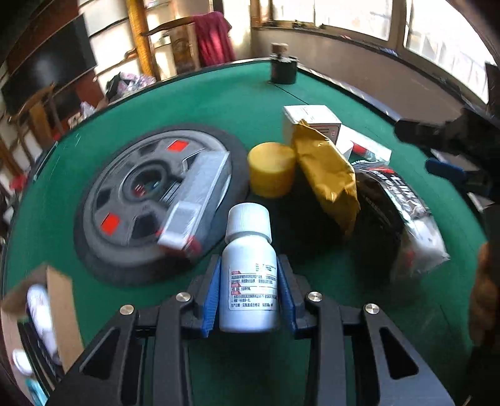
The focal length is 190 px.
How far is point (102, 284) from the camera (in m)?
0.128
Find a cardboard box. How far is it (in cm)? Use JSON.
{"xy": [318, 117], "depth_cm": 14.8}
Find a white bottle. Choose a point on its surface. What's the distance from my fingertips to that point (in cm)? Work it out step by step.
Where the fingertips would meet: pixel (249, 259), depth ≈ 13.1 cm
White bottle: pixel (249, 275), depth ≈ 9.4 cm
Ahead = object depth - fingertip depth = 9.4 - 13.1 = -3.7 cm
Right of the fingertips ≈ 0.0 cm
Down from the fingertips ≈ -0.1 cm
Total distance = sqrt(ahead^2 + right^2 + down^2) = sqrt((-3.7)^2 + 0.0^2 + (-0.1)^2) = 3.7 cm
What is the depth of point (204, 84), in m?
0.368
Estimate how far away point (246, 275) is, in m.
0.094
